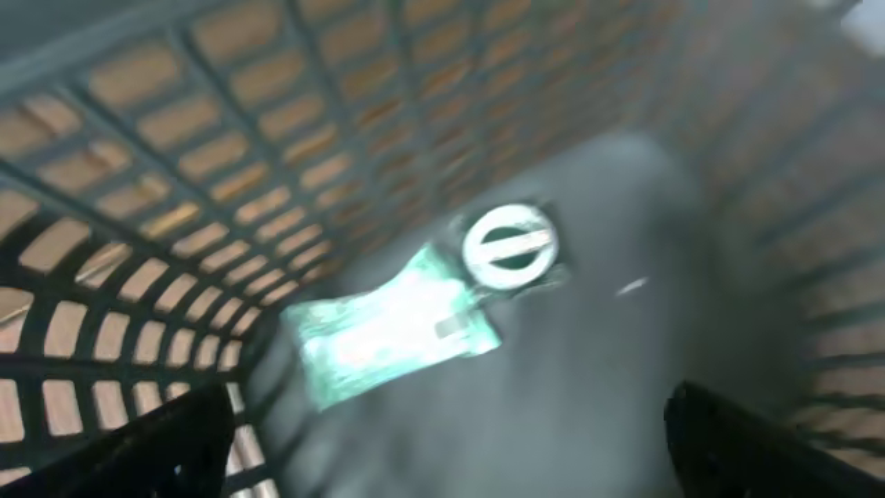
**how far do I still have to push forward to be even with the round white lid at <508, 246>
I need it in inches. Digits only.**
8.1

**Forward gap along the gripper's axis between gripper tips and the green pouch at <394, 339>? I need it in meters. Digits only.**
0.163

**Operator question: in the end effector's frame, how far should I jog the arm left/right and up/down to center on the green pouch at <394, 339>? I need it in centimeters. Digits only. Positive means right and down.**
-3.3, 10.7

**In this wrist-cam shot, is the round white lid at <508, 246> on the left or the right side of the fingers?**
right

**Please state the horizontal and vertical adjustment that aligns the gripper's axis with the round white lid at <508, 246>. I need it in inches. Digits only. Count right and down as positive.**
1.7, 2.4

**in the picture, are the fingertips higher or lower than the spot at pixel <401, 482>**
higher

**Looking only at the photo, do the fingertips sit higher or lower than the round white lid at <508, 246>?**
lower

